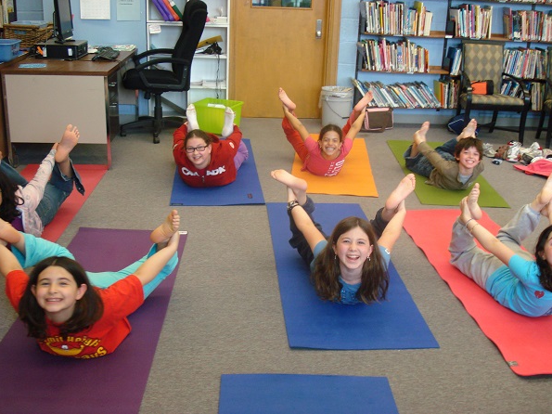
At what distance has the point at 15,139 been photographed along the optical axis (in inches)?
182

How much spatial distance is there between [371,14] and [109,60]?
2575 mm

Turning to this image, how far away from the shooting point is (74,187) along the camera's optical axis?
446 cm

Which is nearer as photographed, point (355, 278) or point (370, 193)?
point (355, 278)

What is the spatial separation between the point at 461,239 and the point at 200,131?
1887 millimetres

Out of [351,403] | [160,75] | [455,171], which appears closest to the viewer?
[351,403]

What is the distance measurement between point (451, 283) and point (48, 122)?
3.05 metres

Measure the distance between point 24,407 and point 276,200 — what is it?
2392mm

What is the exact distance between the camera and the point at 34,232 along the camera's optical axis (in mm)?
3476

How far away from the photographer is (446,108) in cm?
640

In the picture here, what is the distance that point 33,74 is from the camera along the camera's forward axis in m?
4.52

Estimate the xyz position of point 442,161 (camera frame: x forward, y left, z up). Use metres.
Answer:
(4.58, -1.19, 0.33)

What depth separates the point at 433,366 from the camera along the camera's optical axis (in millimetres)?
2606

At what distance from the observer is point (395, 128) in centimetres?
648

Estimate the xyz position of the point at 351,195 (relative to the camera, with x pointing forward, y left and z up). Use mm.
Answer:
(4499, -531, 82)

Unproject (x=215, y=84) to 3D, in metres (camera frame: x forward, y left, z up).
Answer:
(6.35, 0.60, 1.22)

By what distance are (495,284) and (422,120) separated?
12.6 feet

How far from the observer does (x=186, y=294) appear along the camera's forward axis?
308 cm

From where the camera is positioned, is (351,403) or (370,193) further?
(370,193)

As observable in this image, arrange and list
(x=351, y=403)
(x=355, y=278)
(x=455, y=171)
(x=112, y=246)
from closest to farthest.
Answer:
(x=351, y=403) < (x=355, y=278) < (x=112, y=246) < (x=455, y=171)

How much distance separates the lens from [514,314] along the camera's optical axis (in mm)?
2994

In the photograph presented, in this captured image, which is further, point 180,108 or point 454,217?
point 180,108

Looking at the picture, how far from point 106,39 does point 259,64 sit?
1.52 m
